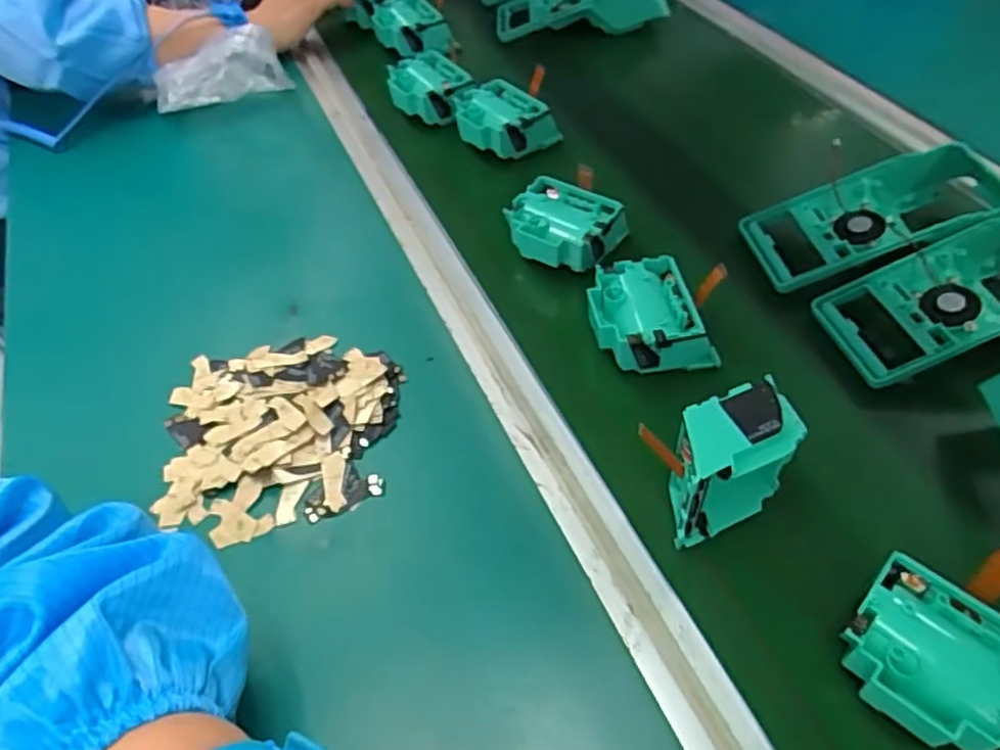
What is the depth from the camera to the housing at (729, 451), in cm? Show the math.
Opposite edges: (771, 376), (677, 548)
Real span parallel to the image plane ≈ 10.6 cm
Span in the image = √((771 - 677)² + (548 - 376)²) = 196 px
Focal length ≈ 710 px
Depth = focal length × real span / span in the image = 710 × 10.6 / 196 = 38.4 cm
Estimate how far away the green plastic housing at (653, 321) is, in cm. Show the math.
Opposite edges: (595, 268), (720, 364)
Real span parallel to the image plane ≈ 10.6 cm
Span in the image = √((720 - 595)² + (364 - 268)²) = 158 px
Depth = focal length × real span / span in the image = 710 × 10.6 / 158 = 47.6 cm
